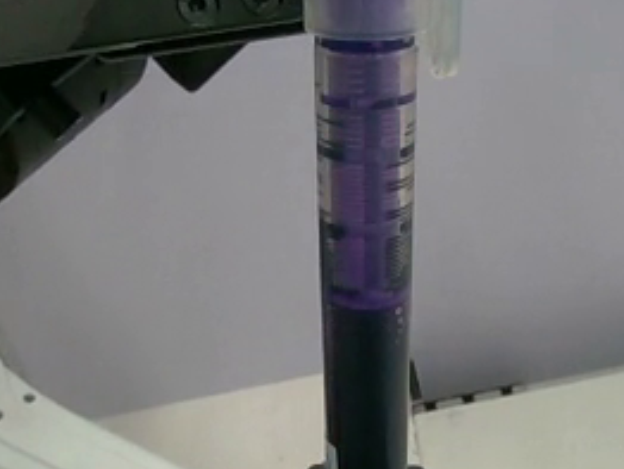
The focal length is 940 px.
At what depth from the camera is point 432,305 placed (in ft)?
2.259

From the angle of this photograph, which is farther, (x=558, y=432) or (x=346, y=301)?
(x=558, y=432)

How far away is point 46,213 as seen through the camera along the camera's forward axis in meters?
0.646

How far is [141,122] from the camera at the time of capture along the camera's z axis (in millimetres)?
611

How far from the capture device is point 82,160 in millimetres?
624

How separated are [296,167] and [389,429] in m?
0.525

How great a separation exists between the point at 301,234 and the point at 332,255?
1.818ft

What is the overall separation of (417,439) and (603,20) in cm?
30.7

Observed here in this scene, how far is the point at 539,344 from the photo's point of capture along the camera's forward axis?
707 mm

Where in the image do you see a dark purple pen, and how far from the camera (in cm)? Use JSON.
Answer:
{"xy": [367, 246], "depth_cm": 10.0}

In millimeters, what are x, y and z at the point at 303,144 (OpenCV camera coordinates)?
(-4, -57, 619)

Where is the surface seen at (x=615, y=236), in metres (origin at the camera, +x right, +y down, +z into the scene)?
(0.216, 0.001, 0.656)

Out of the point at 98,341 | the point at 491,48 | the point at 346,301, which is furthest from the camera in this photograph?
the point at 98,341

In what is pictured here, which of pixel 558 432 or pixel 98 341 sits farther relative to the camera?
pixel 98 341

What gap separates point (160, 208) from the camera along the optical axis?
0.644 m

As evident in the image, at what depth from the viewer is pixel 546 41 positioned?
0.581m

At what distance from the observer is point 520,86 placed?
23.49 inches

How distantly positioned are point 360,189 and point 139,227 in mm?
567
